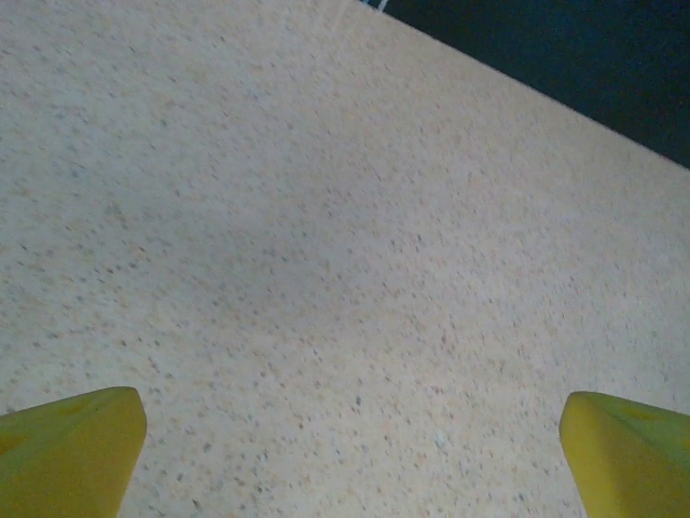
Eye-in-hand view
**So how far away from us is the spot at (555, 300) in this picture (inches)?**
It's roughly 15.0 inches from the lens.

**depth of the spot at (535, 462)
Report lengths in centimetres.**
Looks like 30.4 centimetres.

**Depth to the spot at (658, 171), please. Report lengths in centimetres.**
Estimated at 55.8 centimetres.

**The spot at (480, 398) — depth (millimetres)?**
Approximately 308 millimetres.

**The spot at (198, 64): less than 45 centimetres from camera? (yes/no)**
yes

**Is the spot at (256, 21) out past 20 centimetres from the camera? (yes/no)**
yes

